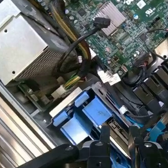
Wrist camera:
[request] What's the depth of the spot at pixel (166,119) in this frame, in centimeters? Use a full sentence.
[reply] Looking through the camera, the spot at pixel (166,119) is about 15.6 cm away.
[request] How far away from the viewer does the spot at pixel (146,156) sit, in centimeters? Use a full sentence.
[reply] The spot at pixel (146,156) lies at roughly 9.3 cm from the camera.
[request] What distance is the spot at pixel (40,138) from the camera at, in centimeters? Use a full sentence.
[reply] The distance from the camera to the spot at pixel (40,138) is 38.1 cm.
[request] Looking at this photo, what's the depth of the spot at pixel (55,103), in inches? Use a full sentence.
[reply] The z-distance from the camera to the spot at pixel (55,103) is 9.7 in.
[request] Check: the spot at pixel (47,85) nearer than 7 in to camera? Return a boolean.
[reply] false
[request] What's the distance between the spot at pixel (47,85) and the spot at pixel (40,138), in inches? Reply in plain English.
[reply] Straight-line distance, the spot at pixel (47,85) to the spot at pixel (40,138): 6.4 in.
